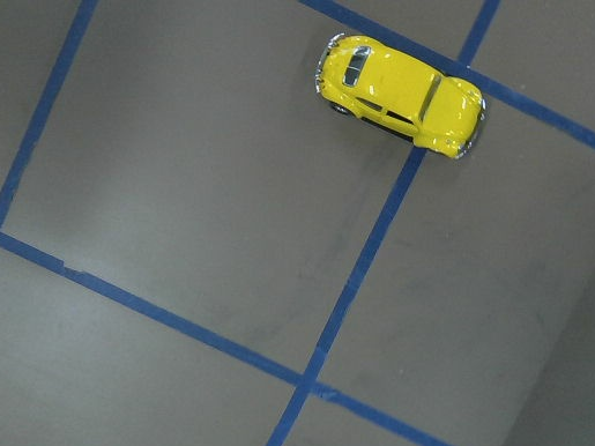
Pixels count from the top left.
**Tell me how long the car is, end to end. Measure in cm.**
It's 11.3 centimeters long.

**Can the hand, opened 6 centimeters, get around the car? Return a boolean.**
true

